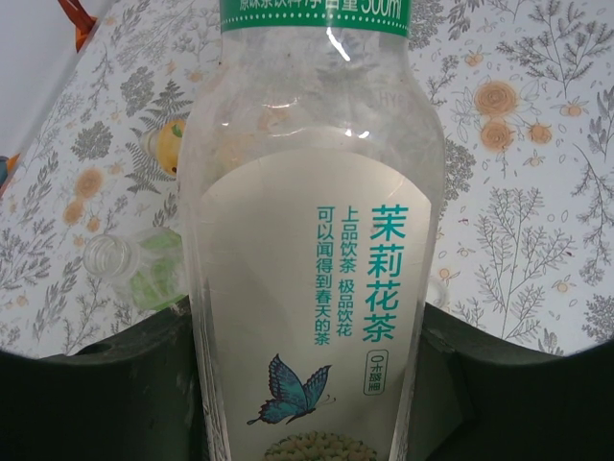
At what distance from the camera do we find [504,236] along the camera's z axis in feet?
1.124

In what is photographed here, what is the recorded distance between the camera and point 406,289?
75mm

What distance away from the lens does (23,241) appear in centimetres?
48.0

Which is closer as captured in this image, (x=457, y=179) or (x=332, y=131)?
(x=332, y=131)

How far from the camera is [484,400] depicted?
6.2 centimetres

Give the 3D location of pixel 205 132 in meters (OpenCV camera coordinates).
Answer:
(-0.019, -0.019, 0.073)

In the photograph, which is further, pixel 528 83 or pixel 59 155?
pixel 59 155

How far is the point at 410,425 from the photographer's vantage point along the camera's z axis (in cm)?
9.5

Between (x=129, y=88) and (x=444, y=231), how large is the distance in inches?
17.42

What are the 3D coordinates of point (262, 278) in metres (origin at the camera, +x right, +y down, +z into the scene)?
(-0.008, 0.009, 0.072)

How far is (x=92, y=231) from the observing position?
1.498 ft

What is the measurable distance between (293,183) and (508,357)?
5.2 cm

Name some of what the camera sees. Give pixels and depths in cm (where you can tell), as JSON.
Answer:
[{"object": "yellow bottle", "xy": [171, 144], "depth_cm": 38.6}, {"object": "short green-tinted bottle", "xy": [144, 274], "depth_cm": 27.2}, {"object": "clear bottle", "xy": [307, 144]}]

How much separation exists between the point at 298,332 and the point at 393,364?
0.94 inches

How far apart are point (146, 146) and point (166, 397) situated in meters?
0.453

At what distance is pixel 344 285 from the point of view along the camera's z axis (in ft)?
0.236

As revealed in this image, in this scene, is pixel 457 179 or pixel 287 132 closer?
pixel 287 132

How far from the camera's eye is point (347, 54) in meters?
0.069
